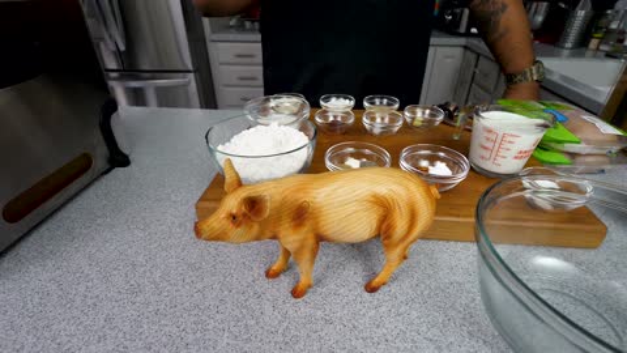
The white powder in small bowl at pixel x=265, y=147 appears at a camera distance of 43 cm.
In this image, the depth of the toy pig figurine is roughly 32 cm.
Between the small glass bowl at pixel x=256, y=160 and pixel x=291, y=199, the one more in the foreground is pixel x=291, y=199.
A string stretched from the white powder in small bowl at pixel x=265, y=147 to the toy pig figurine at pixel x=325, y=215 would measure 15 cm.
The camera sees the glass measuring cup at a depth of 45 cm.
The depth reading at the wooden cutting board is 46 cm.
